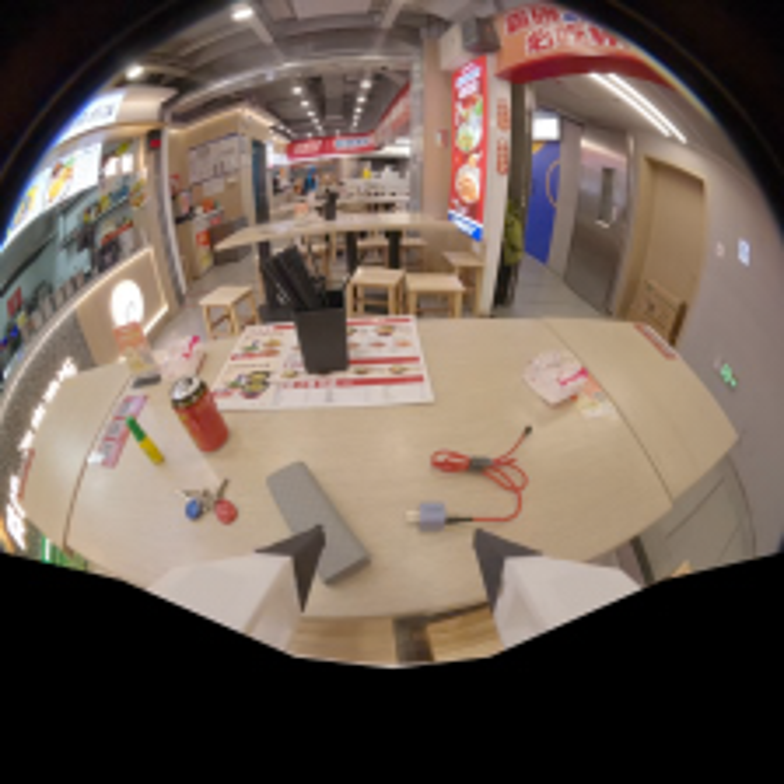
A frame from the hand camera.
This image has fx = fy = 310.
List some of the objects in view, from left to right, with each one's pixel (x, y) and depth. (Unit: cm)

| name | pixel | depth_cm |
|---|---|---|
| yellow green tube | [148, 449] | 36.5 |
| red soda can | [194, 404] | 35.9 |
| bunch of keys | [197, 505] | 33.4 |
| wooden stool | [225, 295] | 161.7 |
| paper menu placemat | [264, 369] | 56.8 |
| gray rectangular case | [295, 491] | 34.6 |
| black utensil holder | [323, 341] | 51.5 |
| wooden stool | [362, 642] | 44.3 |
| wooden stool | [393, 281] | 170.8 |
| wooden stool | [446, 285] | 170.6 |
| wooden stool | [460, 260] | 207.7 |
| wooden stool | [474, 635] | 41.3 |
| red cable | [509, 474] | 39.7 |

